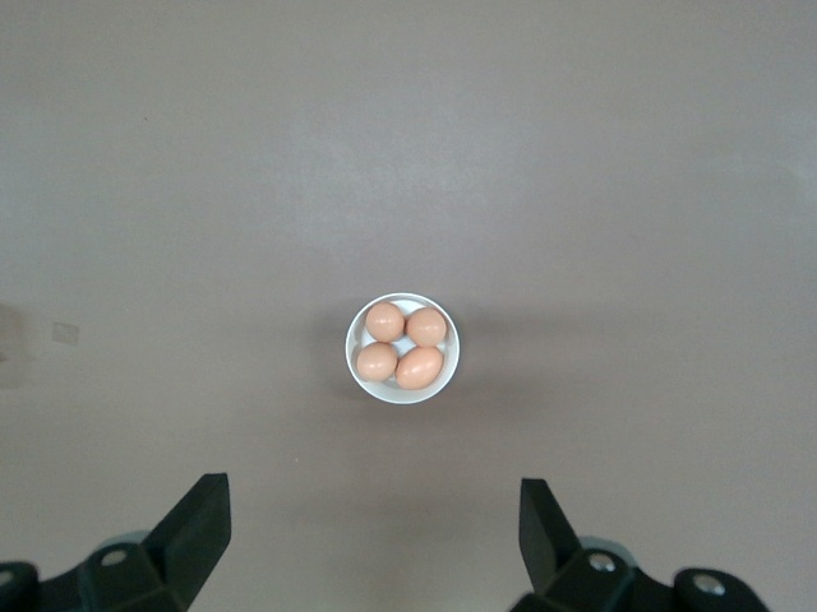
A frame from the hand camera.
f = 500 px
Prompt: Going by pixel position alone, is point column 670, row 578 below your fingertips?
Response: yes

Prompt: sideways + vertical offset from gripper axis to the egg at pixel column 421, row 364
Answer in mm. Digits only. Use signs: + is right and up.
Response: [25, -39]

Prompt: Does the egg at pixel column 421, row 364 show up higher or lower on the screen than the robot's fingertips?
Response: higher

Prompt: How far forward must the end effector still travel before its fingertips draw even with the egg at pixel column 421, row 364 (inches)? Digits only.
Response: 13.7

